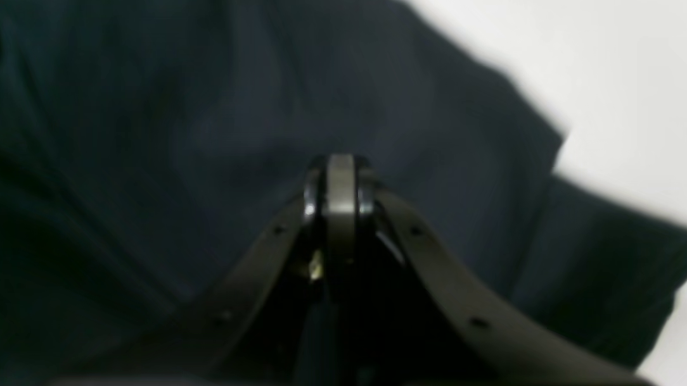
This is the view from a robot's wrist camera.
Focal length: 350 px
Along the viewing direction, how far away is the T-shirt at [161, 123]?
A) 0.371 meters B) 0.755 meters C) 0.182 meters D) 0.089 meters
C) 0.182 meters

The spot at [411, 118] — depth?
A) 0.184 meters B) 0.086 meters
A) 0.184 meters

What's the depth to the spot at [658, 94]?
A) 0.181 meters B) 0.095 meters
A) 0.181 meters

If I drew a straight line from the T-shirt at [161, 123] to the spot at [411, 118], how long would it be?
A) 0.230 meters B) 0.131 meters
B) 0.131 meters

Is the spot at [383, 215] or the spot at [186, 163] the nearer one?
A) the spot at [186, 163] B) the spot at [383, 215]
B) the spot at [383, 215]

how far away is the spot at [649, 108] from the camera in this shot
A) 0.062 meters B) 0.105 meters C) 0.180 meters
C) 0.180 meters

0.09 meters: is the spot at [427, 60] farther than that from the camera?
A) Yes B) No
A) Yes

